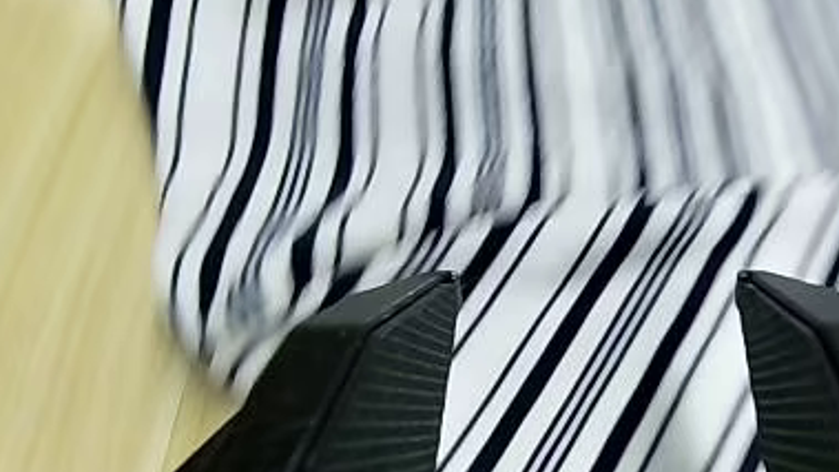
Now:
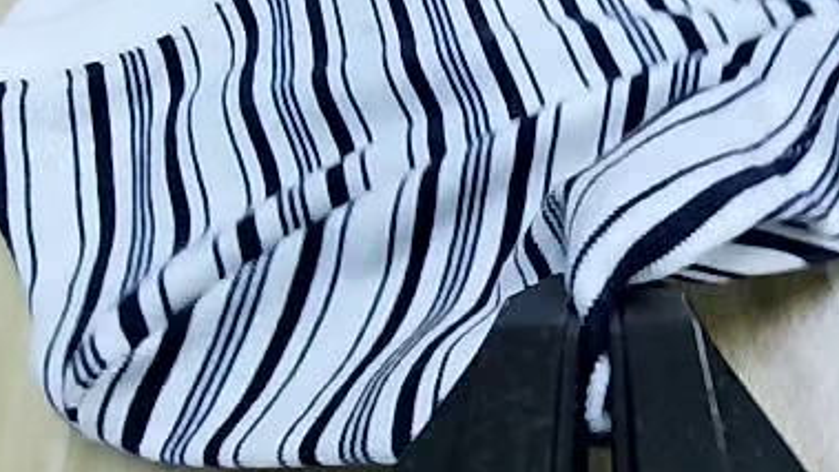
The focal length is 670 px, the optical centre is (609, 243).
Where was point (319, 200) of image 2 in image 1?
[513, 191]
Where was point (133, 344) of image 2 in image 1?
[297, 288]
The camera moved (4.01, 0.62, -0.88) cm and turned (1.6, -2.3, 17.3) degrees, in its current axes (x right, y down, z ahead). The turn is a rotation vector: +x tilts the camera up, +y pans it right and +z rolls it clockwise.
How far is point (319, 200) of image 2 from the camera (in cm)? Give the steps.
Same point in image 1: (513, 191)
Lens distortion: small
With the camera's turn undone = (513, 191) rotated by (-1.6, 2.3, -17.3) degrees = (532, 236)
Parallax in x = 532 - 319 = 213 px
Pixels from centre = 532 - 609 = -77 px
Depth = (focal length * move right - pixels from centre * move ahead) / parallax = (670 * 4.01 - (-77) * (-0.88)) / 213 = (2686.7 - 67.76) / 213 = 2618.94 / 213 = 12.3 cm
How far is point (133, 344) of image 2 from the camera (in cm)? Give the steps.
Same point in image 1: (297, 288)
Lens distortion: small
With the camera's turn undone = (297, 288) rotated by (-1.6, 2.3, -17.3) degrees = (357, 391)
Parallax in x = 357 - 133 = 224 px
Pixels from centre = 357 - 609 = -252 px
Depth = (focal length * move right - pixels from centre * move ahead) / parallax = (670 * 4.01 - (-252) * (-0.88)) / 224 = (2686.7 - 221.76) / 224 = 2464.94 / 224 = 11.0 cm
